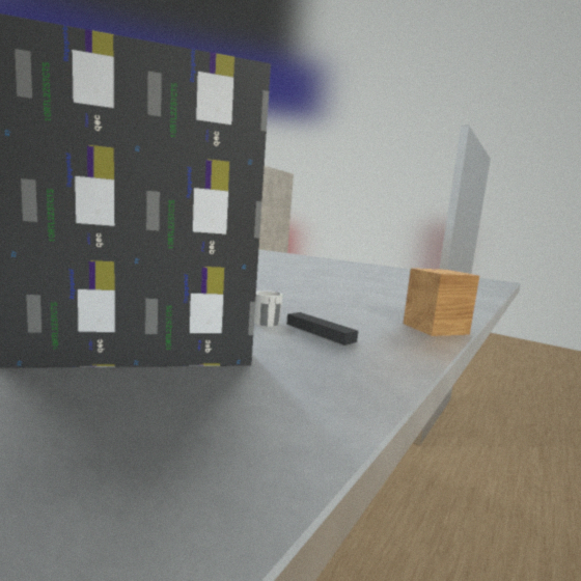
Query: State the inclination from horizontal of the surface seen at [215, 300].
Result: Approximately 90 degrees
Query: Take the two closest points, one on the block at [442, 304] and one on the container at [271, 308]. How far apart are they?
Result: Approximately 16.2 cm
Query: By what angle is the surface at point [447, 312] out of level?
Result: Approximately 90 degrees
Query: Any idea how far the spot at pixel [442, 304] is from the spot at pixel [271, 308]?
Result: Approximately 19.5 cm
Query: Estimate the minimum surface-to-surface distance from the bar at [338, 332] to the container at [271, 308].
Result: Approximately 0.7 cm
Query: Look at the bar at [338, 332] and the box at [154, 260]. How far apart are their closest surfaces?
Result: Approximately 8.8 cm
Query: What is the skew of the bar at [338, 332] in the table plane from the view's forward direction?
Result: Approximately 44 degrees
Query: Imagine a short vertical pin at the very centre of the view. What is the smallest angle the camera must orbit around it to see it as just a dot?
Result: Approximately 80 degrees
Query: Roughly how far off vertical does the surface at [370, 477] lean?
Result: Approximately 0 degrees
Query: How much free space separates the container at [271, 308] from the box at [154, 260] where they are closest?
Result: Approximately 7.6 cm
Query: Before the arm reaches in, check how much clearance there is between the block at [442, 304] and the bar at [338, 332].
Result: Approximately 10.5 cm
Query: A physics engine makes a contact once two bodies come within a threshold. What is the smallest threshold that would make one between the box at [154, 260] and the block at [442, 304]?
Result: Approximately 22.1 cm
